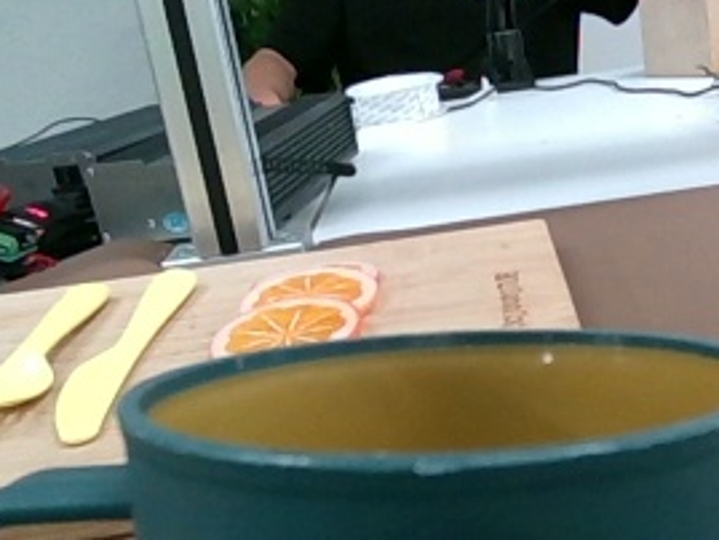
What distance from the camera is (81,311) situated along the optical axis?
480 millimetres

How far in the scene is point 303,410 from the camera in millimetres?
153

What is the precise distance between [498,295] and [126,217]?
0.379 meters

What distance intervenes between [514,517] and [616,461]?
1.0cm

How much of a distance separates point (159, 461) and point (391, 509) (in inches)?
0.98

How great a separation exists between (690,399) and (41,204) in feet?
2.207

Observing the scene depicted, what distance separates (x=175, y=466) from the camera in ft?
0.321

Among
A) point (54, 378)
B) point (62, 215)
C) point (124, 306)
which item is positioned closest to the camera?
point (54, 378)

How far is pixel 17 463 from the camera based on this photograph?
0.346 m

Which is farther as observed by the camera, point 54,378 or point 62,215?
point 62,215

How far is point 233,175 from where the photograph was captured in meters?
0.585

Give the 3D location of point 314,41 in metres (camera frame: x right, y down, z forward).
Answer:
(-0.074, -0.407, 1.920)

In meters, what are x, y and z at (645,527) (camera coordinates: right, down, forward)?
(0.025, 0.023, 0.089)

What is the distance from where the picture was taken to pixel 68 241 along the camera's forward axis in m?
0.747

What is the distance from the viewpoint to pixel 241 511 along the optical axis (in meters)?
0.092

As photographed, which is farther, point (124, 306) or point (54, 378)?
point (124, 306)

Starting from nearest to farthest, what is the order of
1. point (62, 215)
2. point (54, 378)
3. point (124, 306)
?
point (54, 378) → point (124, 306) → point (62, 215)

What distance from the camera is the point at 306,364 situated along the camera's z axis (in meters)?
0.157

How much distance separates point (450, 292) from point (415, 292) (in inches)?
0.63

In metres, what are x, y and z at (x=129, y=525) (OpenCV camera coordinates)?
(-0.067, 0.076, 0.320)

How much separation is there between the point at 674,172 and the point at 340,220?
0.228 metres

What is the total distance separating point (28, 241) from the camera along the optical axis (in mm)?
722
